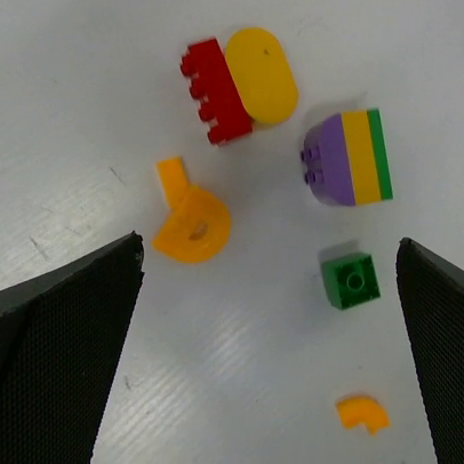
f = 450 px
Operator: Scanning the photo from top to bottom, which of the red lego at pixel [204, 66] or the green brick at pixel [349, 276] would you reach last?
Robot: the green brick
Operator: Of the gripper's left or right sides in the wrist camera view, which one has the green brick at pixel [349, 276]?
Robot: right
Operator: If the gripper closed right now aiming at the green brick at pixel [349, 276], on which side of the green brick at pixel [349, 276], from the camera's view, would the gripper close, left or right?
Robot: left
